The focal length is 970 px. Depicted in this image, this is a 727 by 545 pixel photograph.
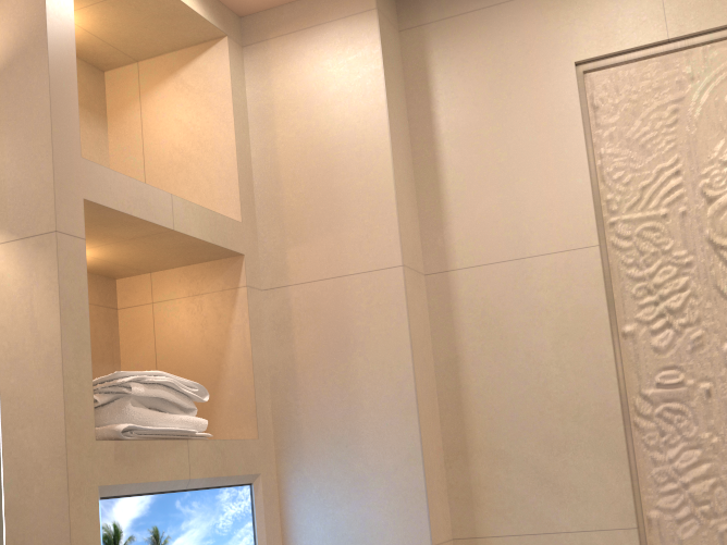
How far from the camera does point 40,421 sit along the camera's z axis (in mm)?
1636

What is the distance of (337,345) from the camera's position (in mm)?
2278

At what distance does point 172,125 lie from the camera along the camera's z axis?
2.46 metres

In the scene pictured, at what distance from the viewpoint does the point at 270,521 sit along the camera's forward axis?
7.28 ft

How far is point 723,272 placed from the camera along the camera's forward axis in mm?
2149

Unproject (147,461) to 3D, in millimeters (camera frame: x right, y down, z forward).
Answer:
(-412, 361, 1814)

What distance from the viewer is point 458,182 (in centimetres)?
239

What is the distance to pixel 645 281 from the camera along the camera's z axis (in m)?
2.21

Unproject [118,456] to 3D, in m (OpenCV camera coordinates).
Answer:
(-0.45, 0.33, 1.73)

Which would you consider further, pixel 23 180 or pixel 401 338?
pixel 401 338

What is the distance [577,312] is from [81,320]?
1.12 m

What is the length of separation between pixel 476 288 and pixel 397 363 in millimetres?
280

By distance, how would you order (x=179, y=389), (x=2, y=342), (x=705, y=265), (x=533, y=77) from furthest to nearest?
1. (x=533, y=77)
2. (x=705, y=265)
3. (x=179, y=389)
4. (x=2, y=342)

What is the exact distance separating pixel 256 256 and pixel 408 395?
52 centimetres

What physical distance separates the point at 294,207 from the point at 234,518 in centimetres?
76

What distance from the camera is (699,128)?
7.27 ft

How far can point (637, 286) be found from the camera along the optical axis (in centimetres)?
221

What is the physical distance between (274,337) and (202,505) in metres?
0.49

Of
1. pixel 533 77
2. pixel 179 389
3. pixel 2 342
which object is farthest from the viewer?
pixel 533 77

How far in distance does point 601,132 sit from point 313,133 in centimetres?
69

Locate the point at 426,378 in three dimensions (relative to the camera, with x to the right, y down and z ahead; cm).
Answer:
(15, 25, 226)

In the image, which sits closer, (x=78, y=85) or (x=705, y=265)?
(x=705, y=265)

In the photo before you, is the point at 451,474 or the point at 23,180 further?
the point at 451,474
